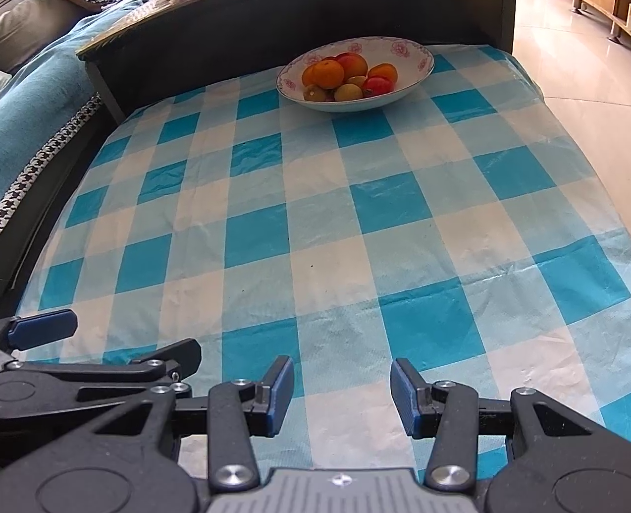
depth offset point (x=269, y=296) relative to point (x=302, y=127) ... -12 cm
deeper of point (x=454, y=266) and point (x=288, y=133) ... point (x=288, y=133)
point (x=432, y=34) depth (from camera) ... 43 cm
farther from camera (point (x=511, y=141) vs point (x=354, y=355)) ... point (x=511, y=141)
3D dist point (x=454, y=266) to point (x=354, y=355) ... 9 cm
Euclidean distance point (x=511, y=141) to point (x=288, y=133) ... 23 cm
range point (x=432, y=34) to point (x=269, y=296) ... 42 cm
